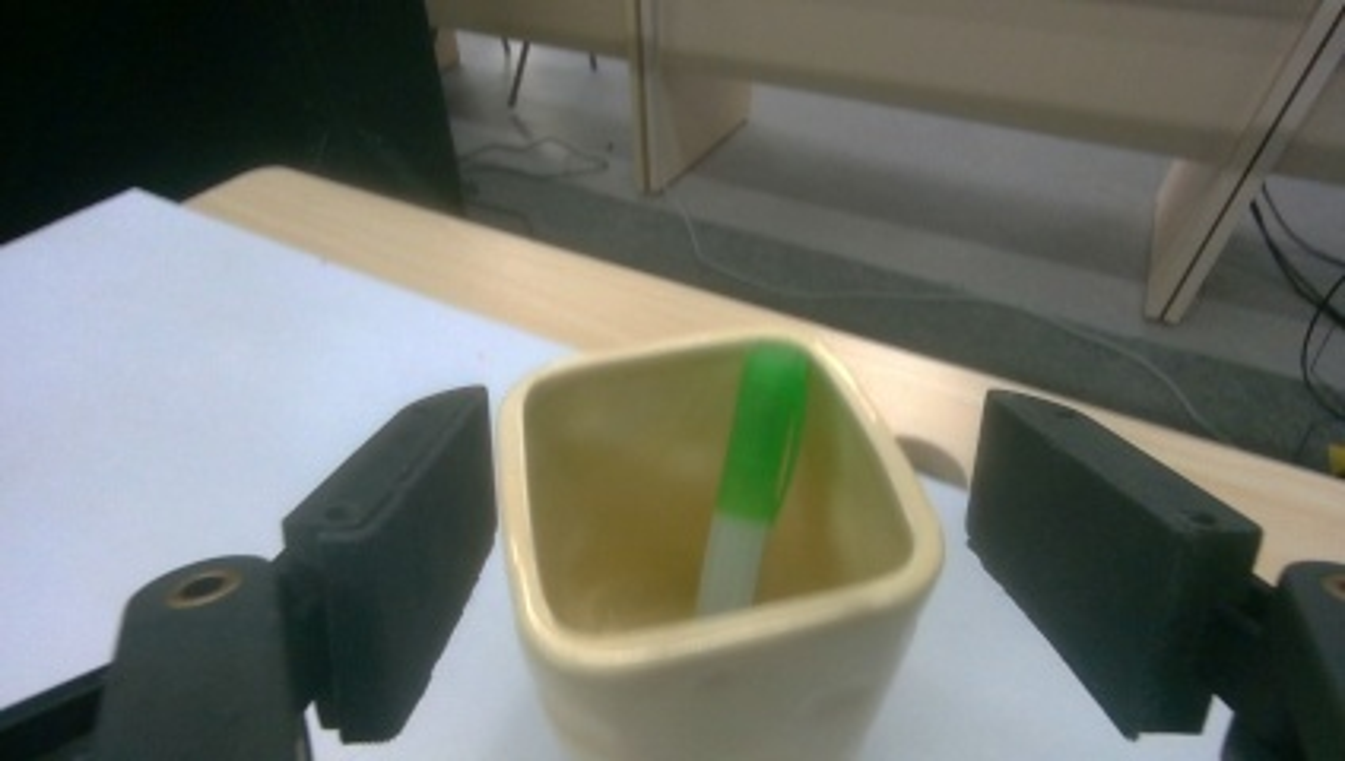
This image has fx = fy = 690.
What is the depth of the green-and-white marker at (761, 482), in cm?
16.8
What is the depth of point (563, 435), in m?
0.18
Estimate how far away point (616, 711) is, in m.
0.13
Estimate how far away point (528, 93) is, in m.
2.33
